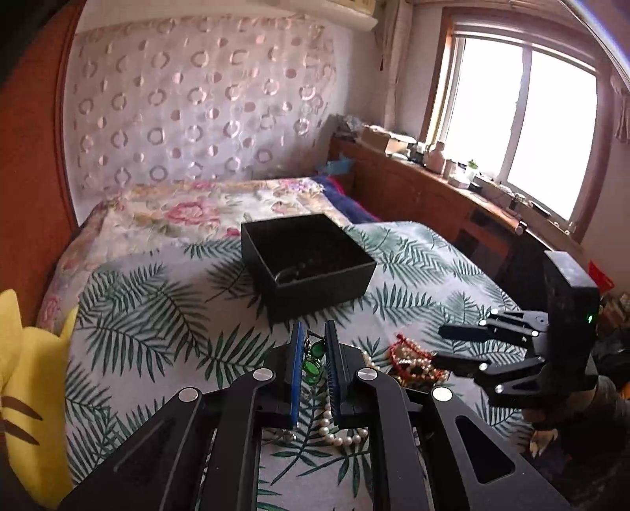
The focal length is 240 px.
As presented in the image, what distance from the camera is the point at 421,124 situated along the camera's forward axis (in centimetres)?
166.7

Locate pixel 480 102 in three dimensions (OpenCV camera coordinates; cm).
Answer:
(131.9, -131.7, 124.0)

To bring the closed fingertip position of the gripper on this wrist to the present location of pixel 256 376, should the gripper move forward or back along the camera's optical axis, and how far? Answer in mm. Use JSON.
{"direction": "back", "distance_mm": 51}

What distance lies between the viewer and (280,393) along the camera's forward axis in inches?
2.96

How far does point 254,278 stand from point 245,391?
0.747ft

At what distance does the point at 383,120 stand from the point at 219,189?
157.5 centimetres

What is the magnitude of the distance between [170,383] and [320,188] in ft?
4.552

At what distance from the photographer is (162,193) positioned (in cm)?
109.3

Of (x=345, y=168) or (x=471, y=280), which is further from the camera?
(x=345, y=168)

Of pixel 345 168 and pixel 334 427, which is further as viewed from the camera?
pixel 345 168

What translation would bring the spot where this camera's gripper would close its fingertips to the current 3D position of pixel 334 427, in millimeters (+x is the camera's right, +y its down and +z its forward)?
(17, 102, 44)

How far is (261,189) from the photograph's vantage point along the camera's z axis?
4.247ft

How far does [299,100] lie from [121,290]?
6.903 ft

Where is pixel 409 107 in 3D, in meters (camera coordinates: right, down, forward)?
(0.846, -1.439, 1.698)

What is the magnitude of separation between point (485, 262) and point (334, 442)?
1.418 metres

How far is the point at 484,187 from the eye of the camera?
132.1 centimetres

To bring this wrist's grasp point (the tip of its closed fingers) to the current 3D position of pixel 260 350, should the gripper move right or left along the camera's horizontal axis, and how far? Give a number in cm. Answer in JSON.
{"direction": "left", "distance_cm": 5.4}

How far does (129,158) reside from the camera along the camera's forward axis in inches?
53.37

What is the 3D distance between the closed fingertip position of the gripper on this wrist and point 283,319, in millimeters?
134

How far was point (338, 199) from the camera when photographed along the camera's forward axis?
52.31 inches

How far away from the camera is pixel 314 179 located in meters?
1.539

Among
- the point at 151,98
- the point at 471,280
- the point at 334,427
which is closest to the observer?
the point at 334,427

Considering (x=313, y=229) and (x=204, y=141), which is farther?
(x=204, y=141)

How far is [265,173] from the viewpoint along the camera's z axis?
2.059 meters

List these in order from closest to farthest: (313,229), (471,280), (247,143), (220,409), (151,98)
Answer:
(220,409), (313,229), (471,280), (151,98), (247,143)

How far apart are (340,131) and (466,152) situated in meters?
1.174

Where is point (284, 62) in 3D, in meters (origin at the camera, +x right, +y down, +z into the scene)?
(-0.250, -1.698, 1.457)
